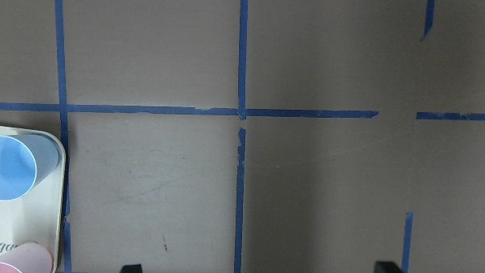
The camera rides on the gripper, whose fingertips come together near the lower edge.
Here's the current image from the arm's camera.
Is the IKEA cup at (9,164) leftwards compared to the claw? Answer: yes
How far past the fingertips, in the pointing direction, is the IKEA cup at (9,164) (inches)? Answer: 12.7 inches
